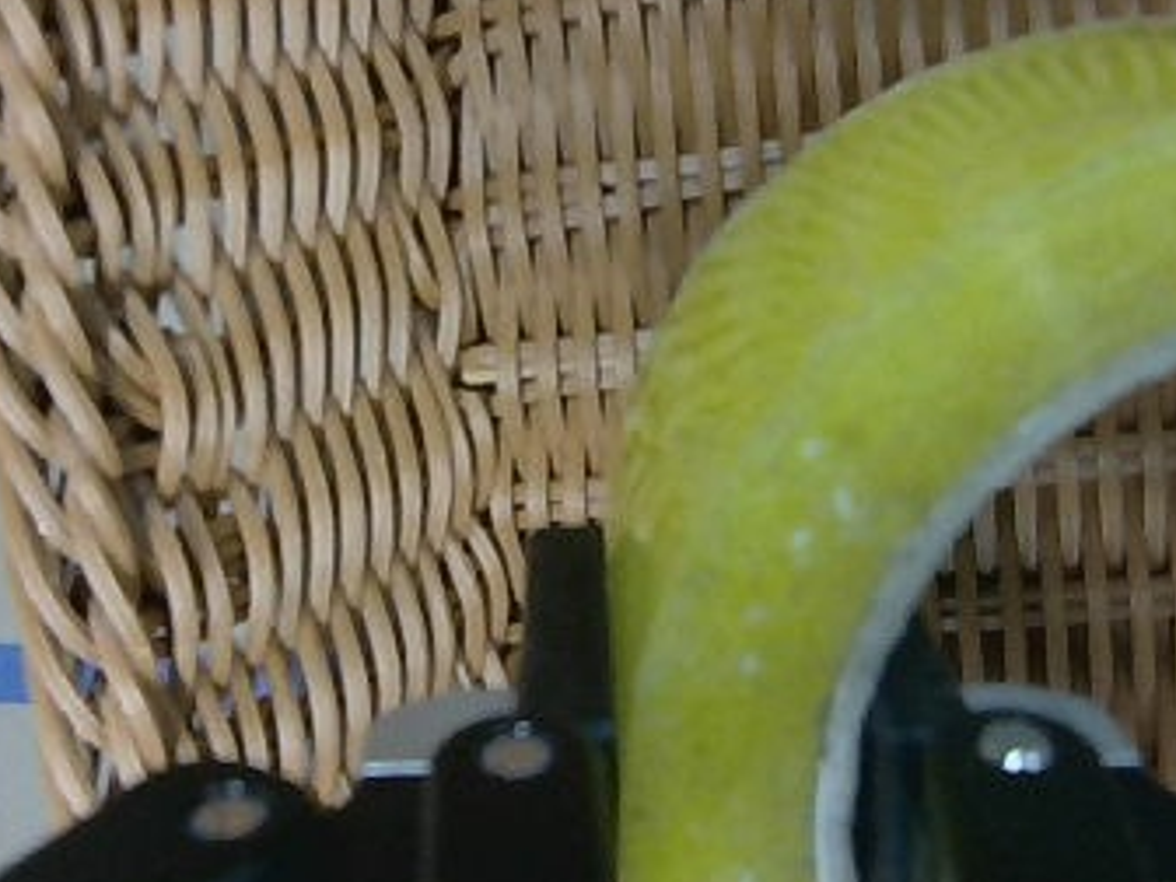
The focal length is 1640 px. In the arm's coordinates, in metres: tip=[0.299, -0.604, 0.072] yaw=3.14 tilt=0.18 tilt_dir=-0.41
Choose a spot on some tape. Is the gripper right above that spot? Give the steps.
Tape: at (1055, 218)
Going straight down, the gripper lands at: (717, 625)
Gap right in the picture ≈ 0.029 m
Gap up in the picture ≈ 0.043 m
Picture right, in the arm's axes = (cos(yaw), sin(yaw)) = (cos(3.14), sin(3.14)) = (-1.000, 0.002)
Picture up, in the arm's axes = (-sin(yaw), cos(yaw)) = (-0.002, -1.000)
Move = gap right * picture right + gap up * picture up = 0.029 * (-1.000, 0.002) + 0.043 * (-0.002, -1.000) = (-0.029, -0.043) m
New position = tip + move = (0.299, -0.604) + (-0.029, -0.043) = (0.270, -0.647) m
Distance to move = sqrt((-0.029)^2 + (-0.043)^2) = 0.052 m
Lined up (within 0.02 m)? 0.052 >= 0.02, so no
